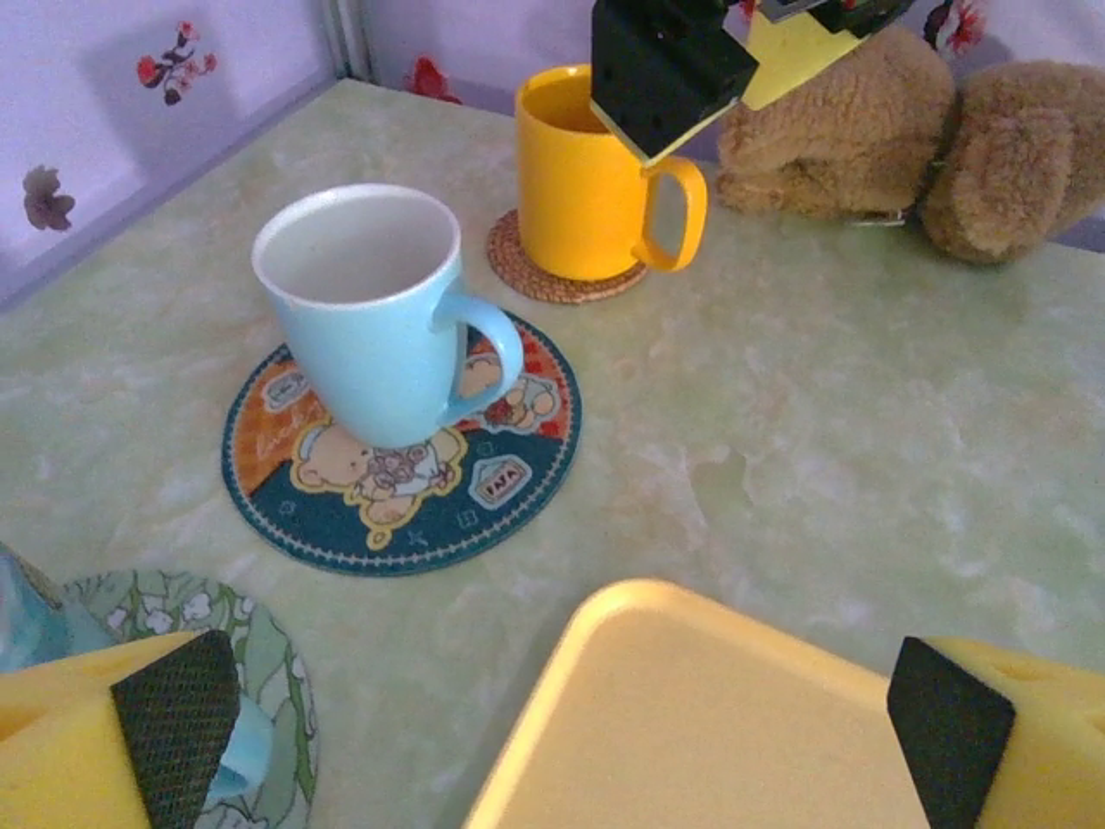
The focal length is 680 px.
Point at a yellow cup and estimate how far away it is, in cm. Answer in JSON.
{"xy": [584, 190], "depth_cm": 35.2}
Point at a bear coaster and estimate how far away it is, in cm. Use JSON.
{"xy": [351, 508], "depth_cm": 31.4}
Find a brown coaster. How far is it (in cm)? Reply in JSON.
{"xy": [508, 258], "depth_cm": 43.0}
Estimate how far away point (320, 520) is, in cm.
31.0
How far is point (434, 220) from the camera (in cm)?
29.2
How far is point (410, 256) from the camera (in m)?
0.309
